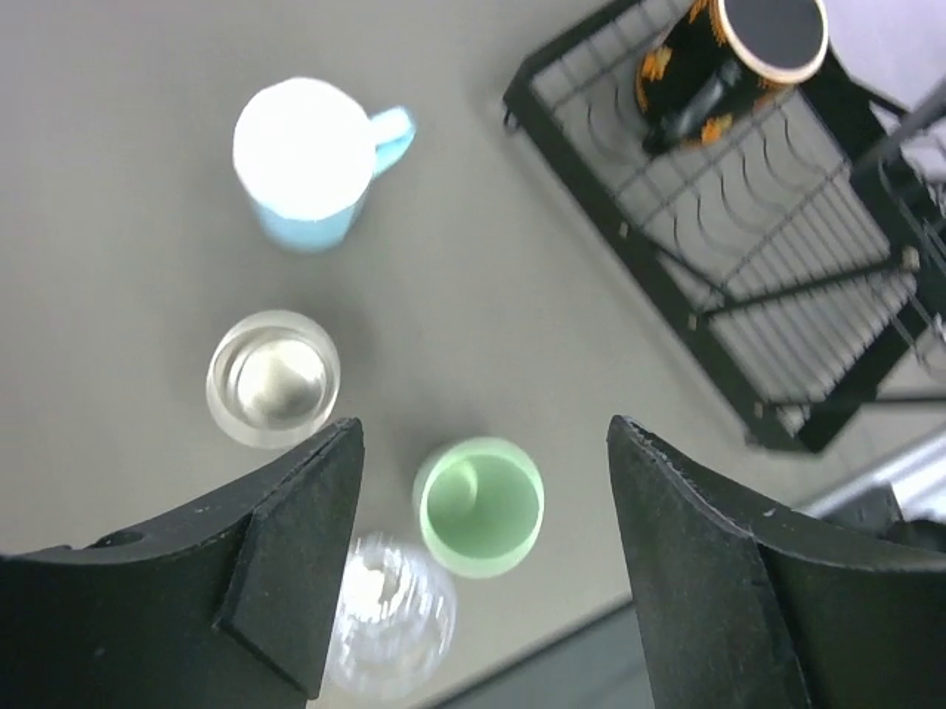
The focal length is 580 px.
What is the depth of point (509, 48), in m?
0.52
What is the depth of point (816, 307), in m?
0.57
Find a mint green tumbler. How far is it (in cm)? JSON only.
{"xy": [478, 488], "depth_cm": 46.6}
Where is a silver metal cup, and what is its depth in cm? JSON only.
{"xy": [274, 375], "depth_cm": 42.8}
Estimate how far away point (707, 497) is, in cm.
9.0
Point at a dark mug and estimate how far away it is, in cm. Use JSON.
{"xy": [730, 55], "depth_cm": 42.1}
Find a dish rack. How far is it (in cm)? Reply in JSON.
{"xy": [784, 242], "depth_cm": 55.7}
